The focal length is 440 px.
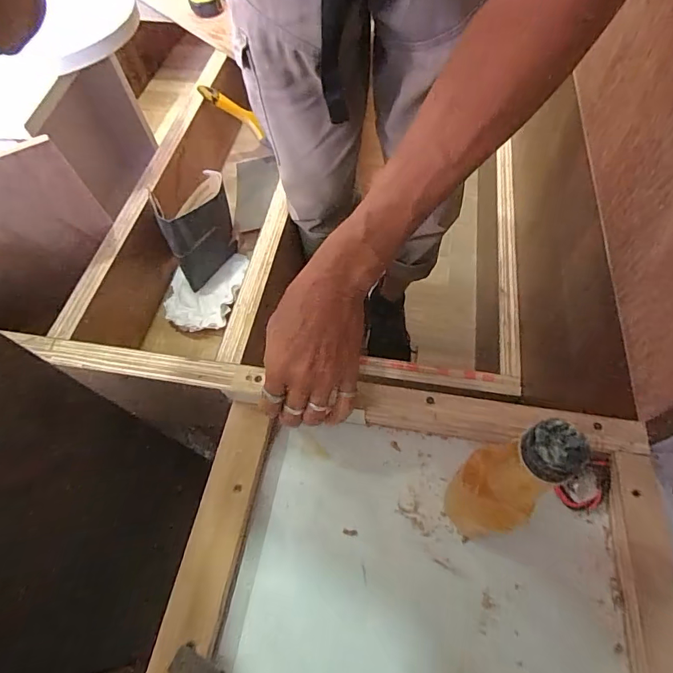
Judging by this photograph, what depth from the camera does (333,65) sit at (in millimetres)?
465

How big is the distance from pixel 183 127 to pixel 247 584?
0.78 meters

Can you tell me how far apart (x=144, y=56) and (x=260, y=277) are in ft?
2.93

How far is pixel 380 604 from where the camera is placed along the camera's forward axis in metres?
0.37

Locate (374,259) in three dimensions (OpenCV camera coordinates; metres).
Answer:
(0.030, -0.060, 0.335)

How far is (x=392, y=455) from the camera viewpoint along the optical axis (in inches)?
16.85

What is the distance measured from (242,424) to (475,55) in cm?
35.2

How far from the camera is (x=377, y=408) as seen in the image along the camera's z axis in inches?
16.19

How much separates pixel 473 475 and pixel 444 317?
0.84 metres

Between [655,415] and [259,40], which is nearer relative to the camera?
[655,415]

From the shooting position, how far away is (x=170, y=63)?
1.20 meters

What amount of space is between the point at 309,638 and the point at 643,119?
0.60 meters

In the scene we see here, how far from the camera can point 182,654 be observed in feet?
1.13

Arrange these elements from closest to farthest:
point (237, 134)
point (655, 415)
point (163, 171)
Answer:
1. point (655, 415)
2. point (163, 171)
3. point (237, 134)

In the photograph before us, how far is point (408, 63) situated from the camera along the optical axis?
496 mm

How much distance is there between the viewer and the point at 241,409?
43.0cm

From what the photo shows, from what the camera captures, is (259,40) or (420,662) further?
(259,40)

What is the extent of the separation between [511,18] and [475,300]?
0.91 m

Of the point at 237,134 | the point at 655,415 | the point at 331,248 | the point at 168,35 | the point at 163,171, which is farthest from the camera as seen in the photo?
the point at 168,35

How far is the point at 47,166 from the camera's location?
0.57 m

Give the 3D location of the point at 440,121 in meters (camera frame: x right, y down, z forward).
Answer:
(0.072, -0.148, 0.292)

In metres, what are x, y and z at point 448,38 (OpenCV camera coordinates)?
(0.115, -0.309, 0.433)

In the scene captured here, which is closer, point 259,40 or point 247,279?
point 259,40
